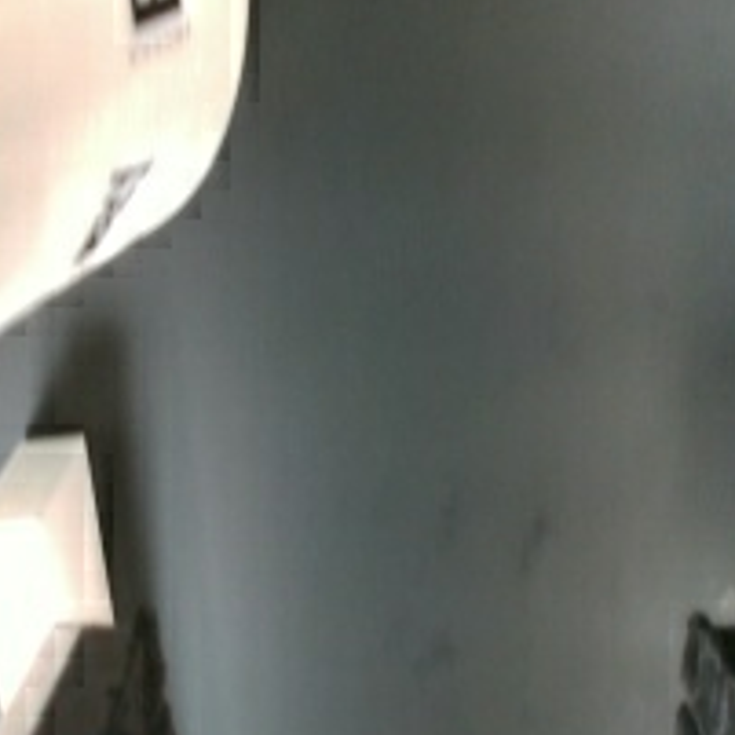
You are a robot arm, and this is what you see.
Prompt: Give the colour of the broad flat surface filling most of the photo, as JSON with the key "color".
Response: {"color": "grey"}

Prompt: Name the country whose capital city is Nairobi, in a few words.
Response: Kenya

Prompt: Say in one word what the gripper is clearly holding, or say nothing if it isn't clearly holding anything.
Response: Nothing

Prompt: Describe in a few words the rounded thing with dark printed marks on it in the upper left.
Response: a smooth, curved, pale object

Prompt: Quick one: depth of the spot seen at (96, 122) (m)? A rough figure will do. Tell me briefly.
Response: The camera is 0.11 metres from the spot seen at (96, 122).

